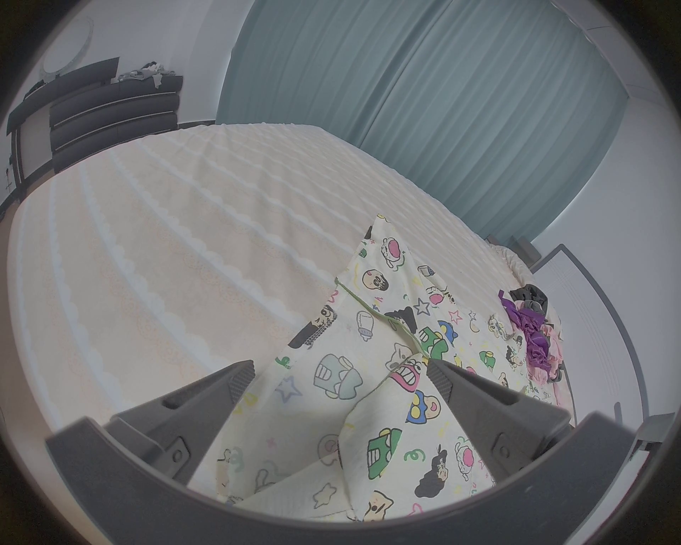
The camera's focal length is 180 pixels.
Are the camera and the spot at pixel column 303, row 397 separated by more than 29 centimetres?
No

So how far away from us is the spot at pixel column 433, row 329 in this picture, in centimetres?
23.2 centimetres

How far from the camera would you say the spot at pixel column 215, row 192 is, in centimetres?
23.7 centimetres

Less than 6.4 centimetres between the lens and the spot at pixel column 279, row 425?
No

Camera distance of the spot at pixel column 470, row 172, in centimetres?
108.6 centimetres

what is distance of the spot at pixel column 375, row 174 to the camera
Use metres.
0.704 metres

